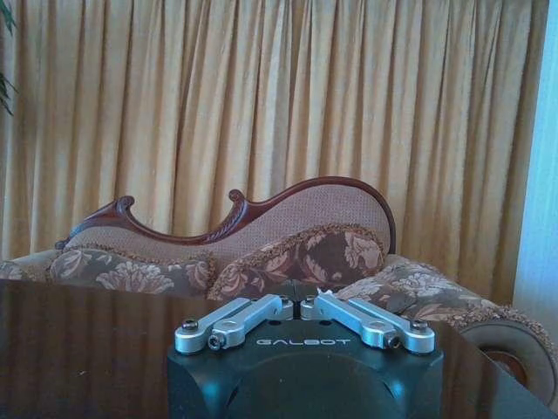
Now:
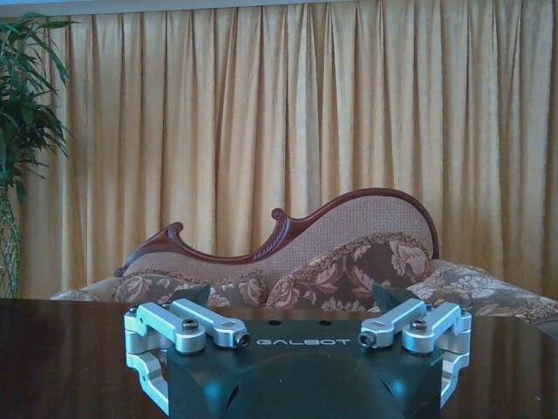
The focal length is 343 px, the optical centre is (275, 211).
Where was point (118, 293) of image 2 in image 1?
[53, 267]
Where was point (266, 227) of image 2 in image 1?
[225, 208]
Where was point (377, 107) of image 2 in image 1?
[350, 95]
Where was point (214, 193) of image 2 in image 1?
[174, 168]
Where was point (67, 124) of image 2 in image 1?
[16, 80]
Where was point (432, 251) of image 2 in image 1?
[389, 246]
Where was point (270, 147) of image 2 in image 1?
[237, 125]
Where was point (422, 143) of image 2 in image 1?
[392, 136]
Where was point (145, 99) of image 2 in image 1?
[106, 60]
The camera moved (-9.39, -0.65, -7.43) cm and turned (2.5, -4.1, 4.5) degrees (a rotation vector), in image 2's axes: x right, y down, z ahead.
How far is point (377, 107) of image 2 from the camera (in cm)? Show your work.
In image 1: (350, 95)
Lens distortion: small
Corrected for the turn = (350, 95) rotated by (-2.5, 4.1, -4.5) degrees = (366, 103)
Shift in x = 366 − 377 = -11 px
Pixels from centre = 366 − 275 = 91 px
Depth = (focal length × move right − pixels from centre × move ahead) / shift = (343 × (-9.39) − 91 × (-7.43)) / (-11) = (-3220.77 − (-676.13)) / (-11) = -2544.64 / (-11) = 231.3 cm
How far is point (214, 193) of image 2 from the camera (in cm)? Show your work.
In image 1: (174, 168)
Lens distortion: small
Corrected for the turn = (174, 168) rotated by (-2.5, 4.1, -4.5) degrees = (198, 191)
Shift in x = 198 − 214 = -16 px
Pixels from centre = 198 − 275 = -77 px
Depth = (focal length × move right − pixels from centre × move ahead) / shift = (343 × (-9.39) − (-77) × (-7.43)) / (-16) = (-3220.77 − 572.11) / (-16) = -3792.88 / (-16) = 237.1 cm
